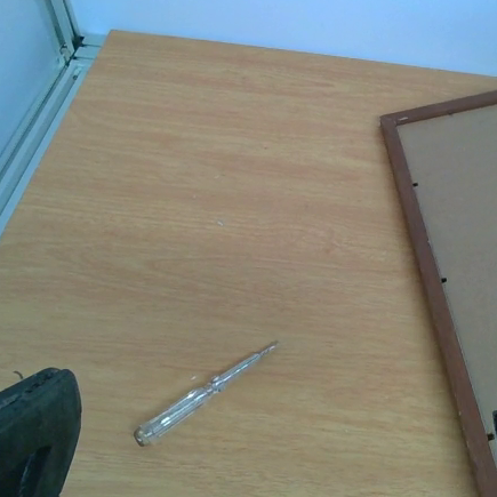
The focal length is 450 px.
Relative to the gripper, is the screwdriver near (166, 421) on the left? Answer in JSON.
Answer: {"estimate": true}
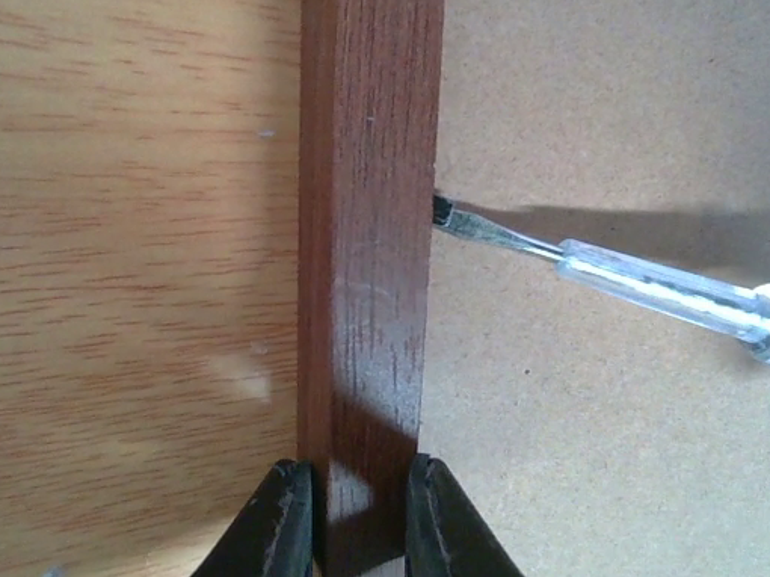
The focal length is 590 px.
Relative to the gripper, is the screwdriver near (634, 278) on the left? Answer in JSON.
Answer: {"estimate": false}
